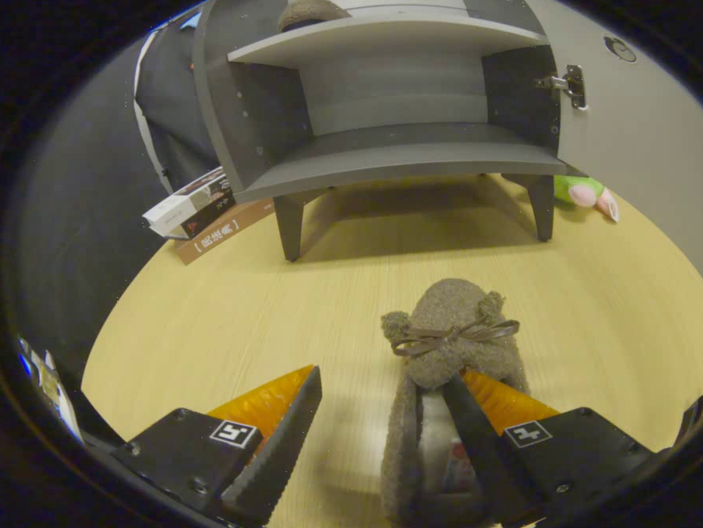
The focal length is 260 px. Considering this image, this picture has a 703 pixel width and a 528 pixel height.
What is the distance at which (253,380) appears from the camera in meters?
0.206

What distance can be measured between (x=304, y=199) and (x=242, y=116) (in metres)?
0.141

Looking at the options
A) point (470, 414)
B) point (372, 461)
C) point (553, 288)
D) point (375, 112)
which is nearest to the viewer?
point (470, 414)

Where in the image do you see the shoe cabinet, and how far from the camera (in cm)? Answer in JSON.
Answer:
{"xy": [403, 160], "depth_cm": 21.9}

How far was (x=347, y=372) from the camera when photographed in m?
0.196

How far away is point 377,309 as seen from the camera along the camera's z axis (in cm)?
24.3

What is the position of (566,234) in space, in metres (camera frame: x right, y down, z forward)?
(0.290, -0.053, 0.263)

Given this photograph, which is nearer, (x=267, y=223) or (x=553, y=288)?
(x=553, y=288)

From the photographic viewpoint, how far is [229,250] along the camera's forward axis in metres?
0.411

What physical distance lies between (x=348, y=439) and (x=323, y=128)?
52.9cm

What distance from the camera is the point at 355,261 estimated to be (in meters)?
0.311

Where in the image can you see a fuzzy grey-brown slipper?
[450, 315]

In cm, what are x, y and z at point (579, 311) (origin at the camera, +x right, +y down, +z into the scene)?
(21.9, 4.9, 17.4)

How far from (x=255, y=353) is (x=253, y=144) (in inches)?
10.04

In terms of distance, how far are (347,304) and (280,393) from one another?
154 mm

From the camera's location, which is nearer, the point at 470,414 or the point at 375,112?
the point at 470,414

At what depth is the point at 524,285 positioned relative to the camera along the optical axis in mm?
220

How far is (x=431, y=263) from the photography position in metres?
0.278

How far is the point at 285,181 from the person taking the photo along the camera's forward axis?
23.3cm

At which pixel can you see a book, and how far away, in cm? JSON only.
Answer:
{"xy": [202, 212], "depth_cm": 39.9}
